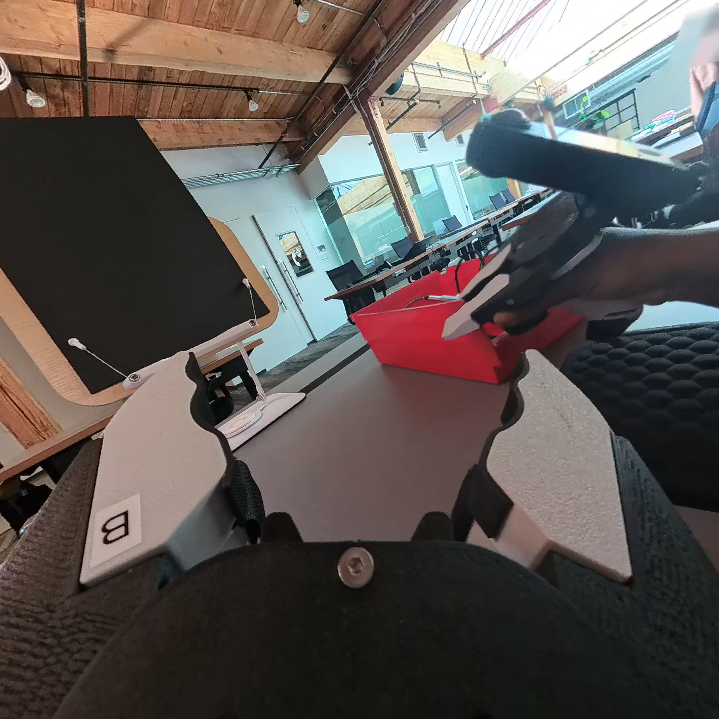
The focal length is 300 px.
**Question:** I want to know how far pixel (12, 11) is from pixel (651, 287). In metres, please.
**Answer:** 3.878m.

**Question:** Tell me which of pixel (61, 305) and pixel (680, 370) sits nearer to the lens.
**Answer:** Pixel (680, 370).

**Question:** need distance pixel (680, 370) to pixel (38, 404)
In metres, please.
**Answer:** 2.906m.

**Question:** What depth does the camera see pixel (38, 404) at (metres)?
**Answer:** 1.957m.

**Question:** Distance of pixel (651, 287) from camera < 0.45m?
**Answer:** Yes.

**Question:** Which of these is closer to the viewer: pixel (12, 11) or pixel (556, 335)?
**Answer:** Pixel (556, 335).

